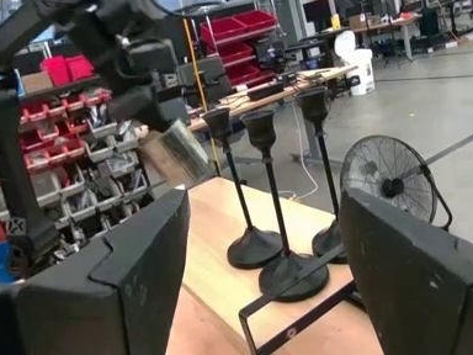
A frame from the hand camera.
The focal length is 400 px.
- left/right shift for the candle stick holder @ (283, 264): Right: 4.7 cm.
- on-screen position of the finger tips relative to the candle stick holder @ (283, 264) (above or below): Above.
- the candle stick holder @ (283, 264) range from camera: 38.4 cm.
